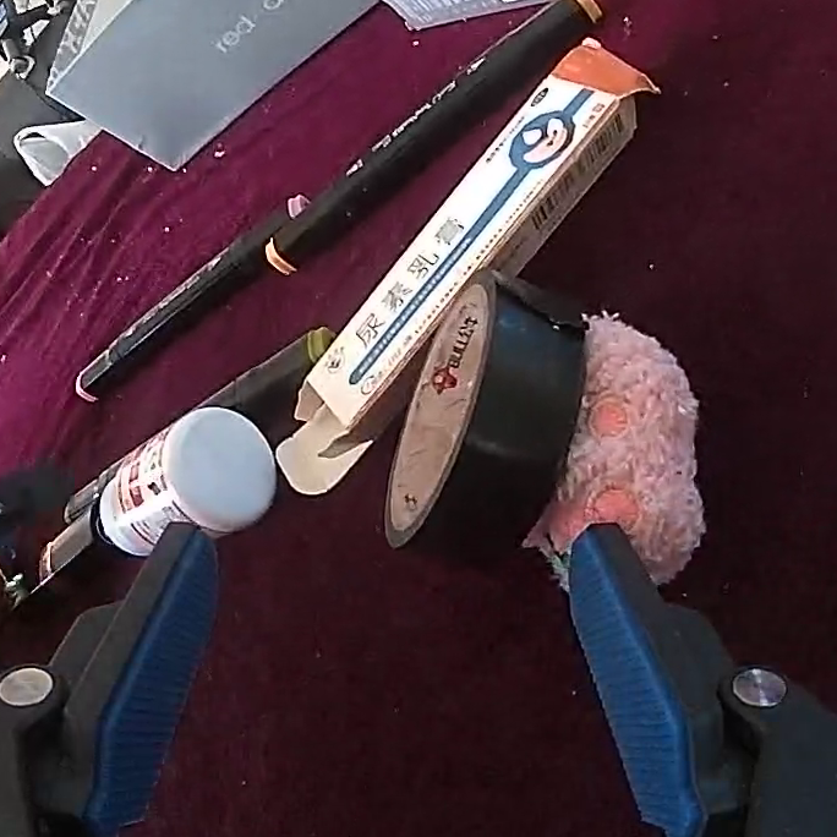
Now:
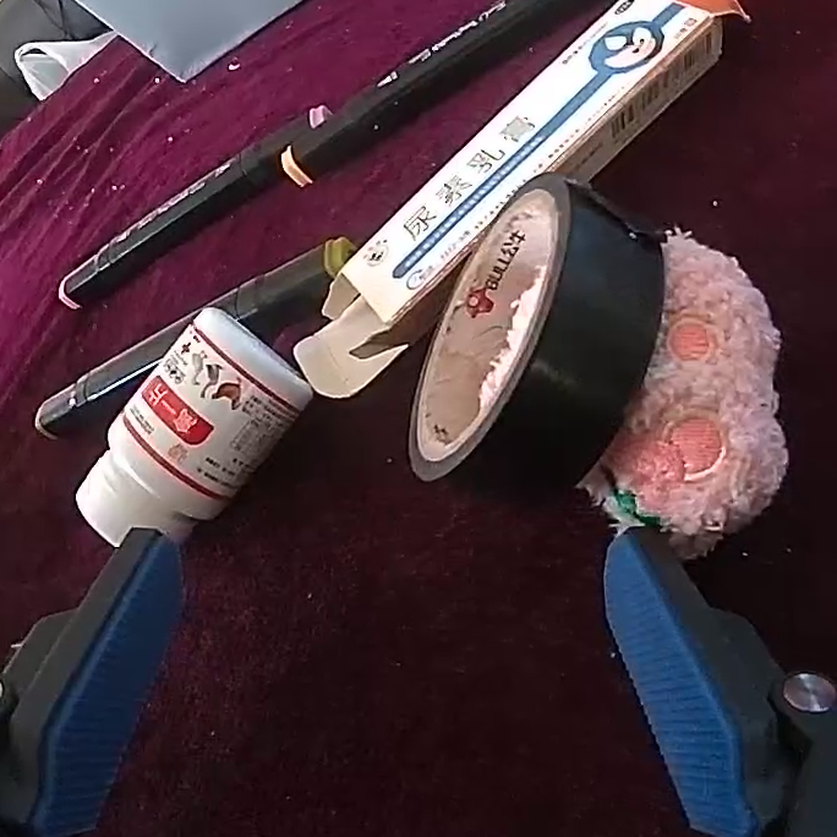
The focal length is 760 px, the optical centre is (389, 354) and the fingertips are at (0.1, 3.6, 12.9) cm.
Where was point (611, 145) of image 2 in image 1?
[536, 235]
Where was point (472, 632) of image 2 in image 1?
[458, 678]
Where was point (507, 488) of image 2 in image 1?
[469, 552]
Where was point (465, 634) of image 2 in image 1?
[452, 681]
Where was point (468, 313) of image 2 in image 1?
[434, 390]
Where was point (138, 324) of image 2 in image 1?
[153, 413]
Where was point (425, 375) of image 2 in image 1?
[400, 449]
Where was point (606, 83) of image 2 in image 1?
[524, 179]
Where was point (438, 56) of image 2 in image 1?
[397, 142]
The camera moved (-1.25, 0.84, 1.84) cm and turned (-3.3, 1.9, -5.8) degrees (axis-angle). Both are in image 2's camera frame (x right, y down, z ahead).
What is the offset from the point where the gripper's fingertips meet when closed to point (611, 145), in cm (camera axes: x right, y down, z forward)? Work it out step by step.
In image 1: (536, 235)
Lens distortion: too large to triangulate
Depth ≈ 16.7 cm
Right of the camera ≈ 5.2 cm
Down from the camera ≈ -4.9 cm
From the fingertips = (right, down, depth) − fingertips = (5.2, -4.9, 16.7) − (0.1, 3.6, 12.9) = (5.1, -8.5, 3.8) cm
If I closed now, would that point be between the fingertips? no
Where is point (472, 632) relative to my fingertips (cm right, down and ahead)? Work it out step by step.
In image 1: (458, 678)
Lens distortion: large, but it mostly cancels out here
With the camera's turn undone = (458, 678) rotated by (3.3, -1.9, 5.8) degrees = (401, 631)
Disparity in x = 401 − 472 = -71 px
Pixels from centre = 401 − 389 = 12 px
Depth = (focal length × move right − pixels from centre × move ahead) ÷ disparity = (760 × (-1.25) − 12 × 1.84) ÷ (-71) = (-950 − 22.08) ÷ (-71) = -972.08 ÷ (-71) = 13.7 cm
Right of the camera ≈ 1.6 cm
Down from the camera ≈ 5.3 cm
From the fingertips = (right, down, depth) − fingertips = (1.6, 5.3, 13.7) − (0.1, 3.6, 12.9) = (1.5, 1.7, 0.8) cm
If I closed now, would that point be between the fingertips? maybe
